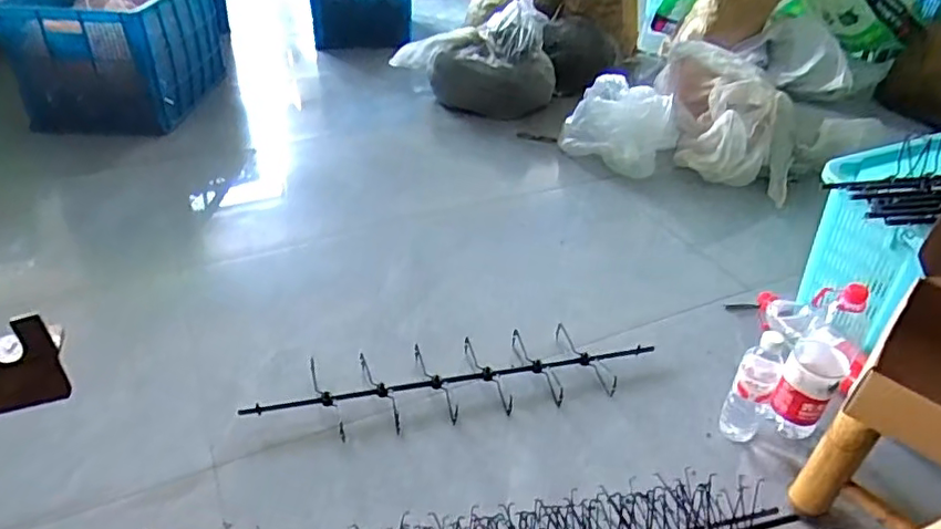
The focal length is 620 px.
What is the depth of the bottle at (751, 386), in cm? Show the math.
Edge pixels: (777, 331), (730, 440)
True span ≈ 17.8 cm
Apparent span = √((777 - 730)² + (440 - 331)²) = 119 px
Distance from the camera = focal length · true span / apparent span = 620 · 17.8 / 119 = 92.7 cm
